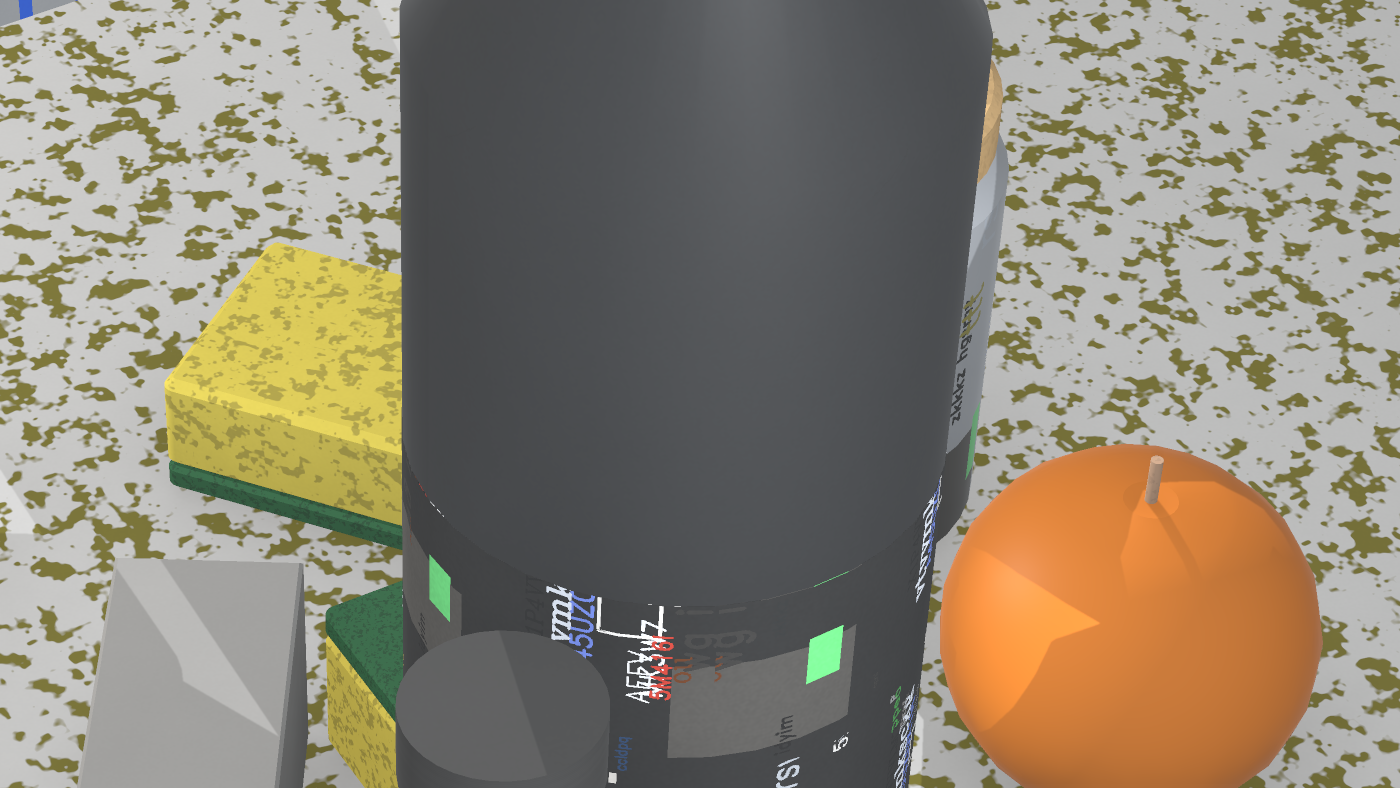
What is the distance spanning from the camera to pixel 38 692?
775 mm

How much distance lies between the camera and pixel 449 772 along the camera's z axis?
0.52 m

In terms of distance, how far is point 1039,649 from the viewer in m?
0.72

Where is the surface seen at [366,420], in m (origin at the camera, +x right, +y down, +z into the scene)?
(-0.070, 0.006, 0.800)

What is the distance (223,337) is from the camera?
32.23 inches

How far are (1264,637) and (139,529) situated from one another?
24.7 cm

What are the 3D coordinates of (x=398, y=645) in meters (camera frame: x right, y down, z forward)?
(-0.059, 0.049, 0.737)

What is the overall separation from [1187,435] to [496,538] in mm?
309

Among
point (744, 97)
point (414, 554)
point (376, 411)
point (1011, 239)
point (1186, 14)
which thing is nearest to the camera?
point (744, 97)

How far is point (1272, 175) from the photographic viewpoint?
3.061 feet

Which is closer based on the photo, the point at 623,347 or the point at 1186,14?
the point at 623,347

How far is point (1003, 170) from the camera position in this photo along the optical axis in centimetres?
77.4

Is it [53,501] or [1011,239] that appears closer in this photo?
[53,501]

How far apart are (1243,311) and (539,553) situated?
1.155 ft

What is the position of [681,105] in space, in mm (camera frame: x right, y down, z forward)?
(-3, -40, 524)

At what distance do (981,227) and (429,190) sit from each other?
0.23 metres

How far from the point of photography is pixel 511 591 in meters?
0.58

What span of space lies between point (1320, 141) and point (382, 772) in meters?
0.33

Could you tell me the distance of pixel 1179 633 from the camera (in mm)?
716

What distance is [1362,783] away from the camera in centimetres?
77.2

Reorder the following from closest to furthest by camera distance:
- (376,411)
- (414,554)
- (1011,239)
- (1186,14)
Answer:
1. (414,554)
2. (376,411)
3. (1011,239)
4. (1186,14)

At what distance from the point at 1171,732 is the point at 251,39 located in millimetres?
349

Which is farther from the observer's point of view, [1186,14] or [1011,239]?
[1186,14]
